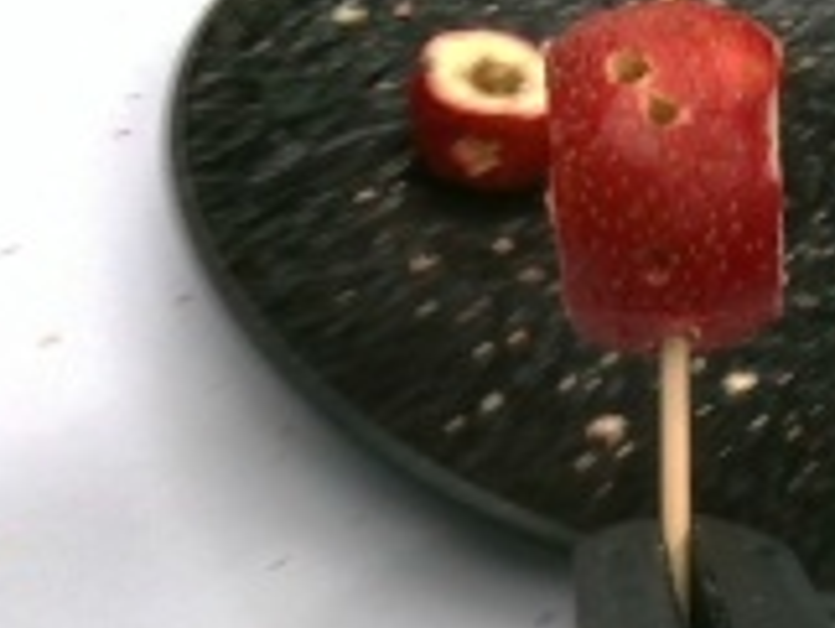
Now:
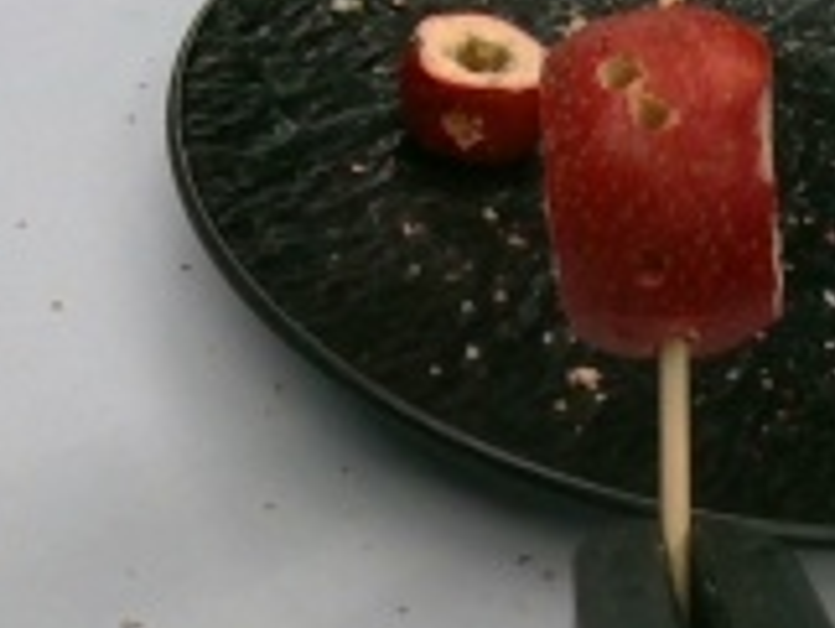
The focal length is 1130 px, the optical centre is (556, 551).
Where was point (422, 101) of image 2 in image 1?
[434, 126]
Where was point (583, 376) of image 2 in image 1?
[605, 427]
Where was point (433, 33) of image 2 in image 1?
[443, 54]
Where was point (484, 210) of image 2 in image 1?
[498, 240]
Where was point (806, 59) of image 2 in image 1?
[822, 76]
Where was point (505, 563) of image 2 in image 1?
[525, 622]
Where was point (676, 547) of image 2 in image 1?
on the gripper
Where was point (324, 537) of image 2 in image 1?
[337, 595]
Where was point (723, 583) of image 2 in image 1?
on the gripper
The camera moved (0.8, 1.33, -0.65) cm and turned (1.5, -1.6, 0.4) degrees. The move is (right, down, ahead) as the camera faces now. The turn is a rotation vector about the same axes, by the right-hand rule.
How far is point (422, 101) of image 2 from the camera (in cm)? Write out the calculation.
Match in image 1: (434, 126)
Lens distortion: small
With the camera's turn undone = (434, 126) rotated by (-1.5, 1.6, -0.4) degrees = (464, 161)
Parallax in y = 161 − 101 = 60 px
Pixels from centre = 161 − 551 = -390 px
Depth = (focal length × move down − pixels from centre × move ahead) / parallax = (1130 × 1.33 − (-390) × (-0.65)) / 60 = (1502.9 − 253.5) / 60 = 1249.4 / 60 = 20.8 cm
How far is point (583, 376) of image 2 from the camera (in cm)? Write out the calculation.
Match in image 1: (605, 427)
Lens distortion: small
With the camera's turn undone = (605, 427) rotated by (-1.5, 1.6, -0.4) degrees = (636, 456)
Parallax in y = 456 − 376 = 80 px
Pixels from centre = 456 − 551 = -95 px
Depth = (focal length × move down − pixels from centre × move ahead) / parallax = (1130 × 1.33 − (-95) × (-0.65)) / 80 = (1502.9 − 61.75) / 80 = 1441.15 / 80 = 18.0 cm
